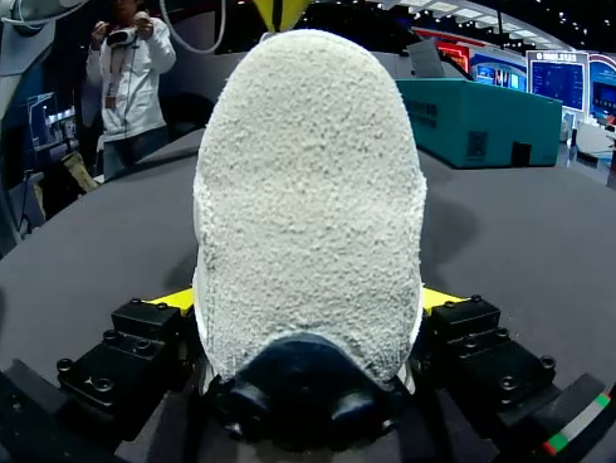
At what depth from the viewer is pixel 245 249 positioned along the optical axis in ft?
0.202

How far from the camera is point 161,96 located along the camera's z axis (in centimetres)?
222.0

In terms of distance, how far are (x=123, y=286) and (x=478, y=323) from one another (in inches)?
8.32

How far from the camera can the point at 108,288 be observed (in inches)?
6.20

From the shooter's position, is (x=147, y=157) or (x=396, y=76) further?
(x=396, y=76)

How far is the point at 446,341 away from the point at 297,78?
8.2cm

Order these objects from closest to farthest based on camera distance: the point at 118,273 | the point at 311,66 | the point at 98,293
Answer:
the point at 311,66 < the point at 98,293 < the point at 118,273

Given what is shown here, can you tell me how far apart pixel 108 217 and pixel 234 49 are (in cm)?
258.6

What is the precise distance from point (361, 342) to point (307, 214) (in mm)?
34

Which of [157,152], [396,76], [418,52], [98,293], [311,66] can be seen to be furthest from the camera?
[396,76]

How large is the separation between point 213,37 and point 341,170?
9.321 ft

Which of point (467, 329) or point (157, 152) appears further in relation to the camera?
point (157, 152)

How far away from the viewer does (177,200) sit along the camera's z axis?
0.994 ft

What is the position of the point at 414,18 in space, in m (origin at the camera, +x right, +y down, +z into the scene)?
(2.166, -4.113, 3.710)

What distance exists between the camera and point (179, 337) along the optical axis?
0.076 m

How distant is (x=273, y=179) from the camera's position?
61 mm

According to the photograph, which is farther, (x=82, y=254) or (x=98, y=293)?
(x=82, y=254)

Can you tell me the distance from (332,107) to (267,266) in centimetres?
4.0

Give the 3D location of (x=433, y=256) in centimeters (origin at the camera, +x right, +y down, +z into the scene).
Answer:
(9.5, 2.1, 18.8)

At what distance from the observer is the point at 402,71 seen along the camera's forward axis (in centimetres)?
223.1

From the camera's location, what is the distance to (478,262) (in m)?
0.174

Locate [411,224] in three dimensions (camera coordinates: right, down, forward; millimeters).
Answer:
(26, -1, 64)

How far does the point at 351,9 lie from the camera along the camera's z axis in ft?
6.419
